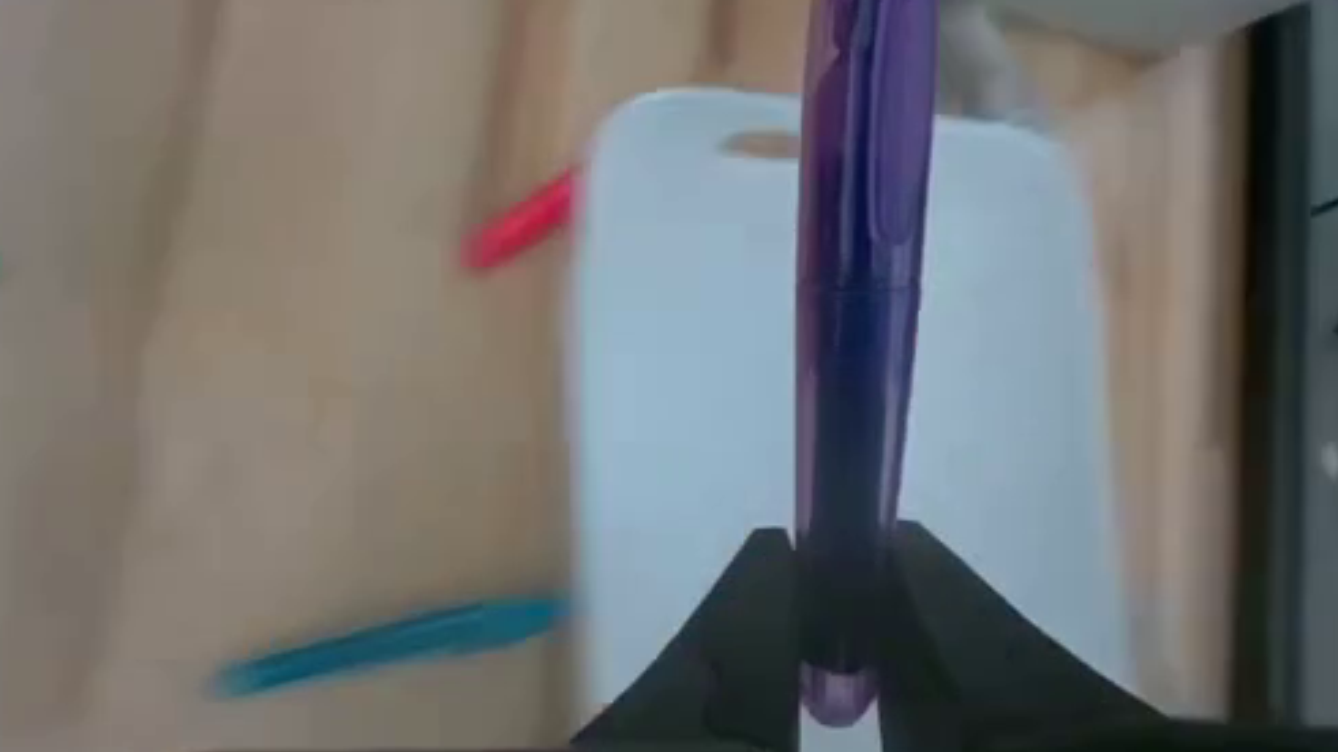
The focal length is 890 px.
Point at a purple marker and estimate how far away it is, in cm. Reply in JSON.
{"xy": [846, 301], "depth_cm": 8.3}
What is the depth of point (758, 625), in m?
0.08
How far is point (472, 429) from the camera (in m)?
0.26
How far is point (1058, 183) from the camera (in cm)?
24.2
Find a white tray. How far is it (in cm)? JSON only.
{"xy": [990, 464], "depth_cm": 27.4}
